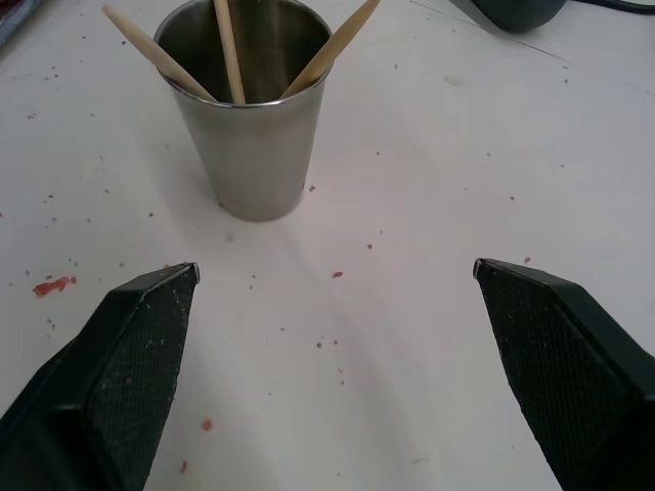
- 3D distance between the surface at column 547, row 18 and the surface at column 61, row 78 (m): 0.329
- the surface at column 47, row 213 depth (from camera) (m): 0.210
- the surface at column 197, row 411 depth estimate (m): 0.170
